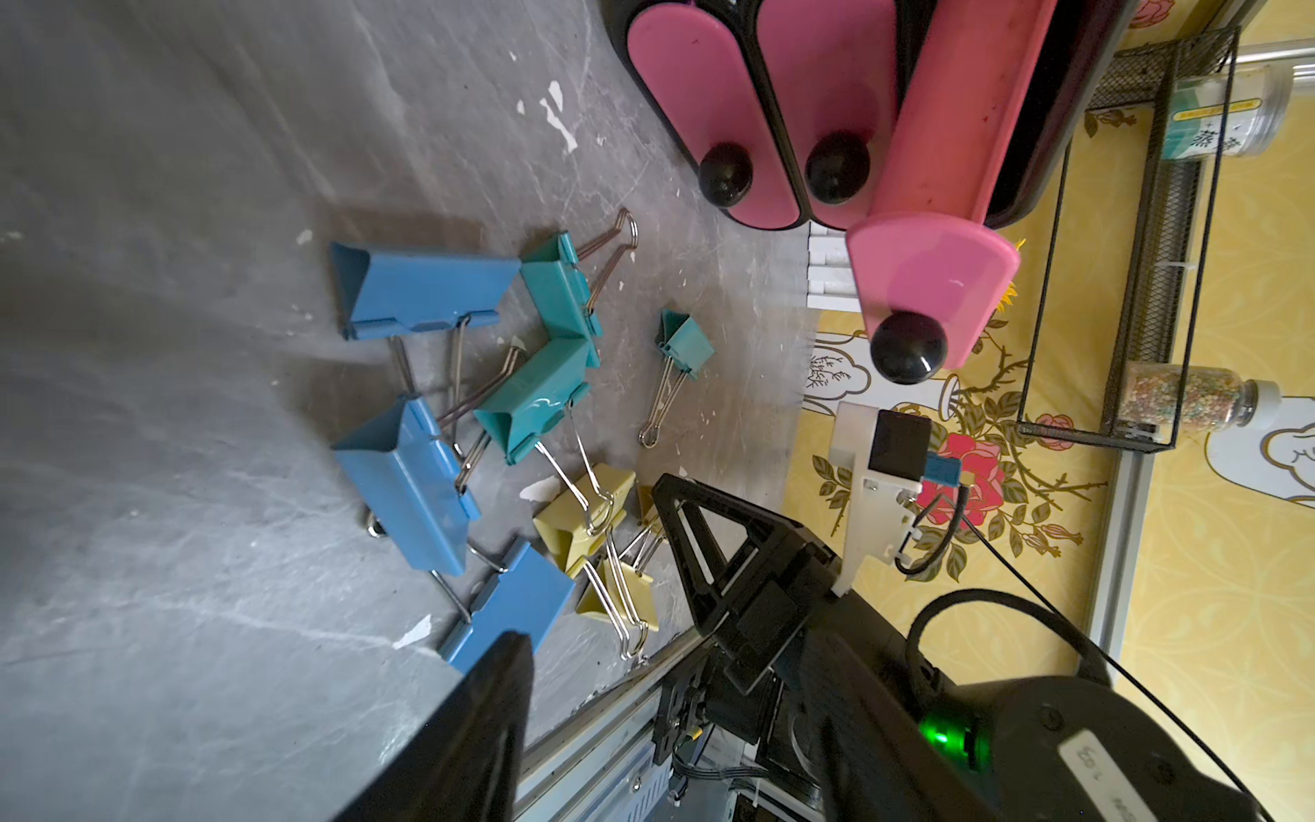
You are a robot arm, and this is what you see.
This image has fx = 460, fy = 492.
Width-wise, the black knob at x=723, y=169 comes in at 2.9 centimetres.
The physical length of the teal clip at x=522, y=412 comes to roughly 5.3 centimetres.
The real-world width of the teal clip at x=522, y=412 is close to 2.6 centimetres.
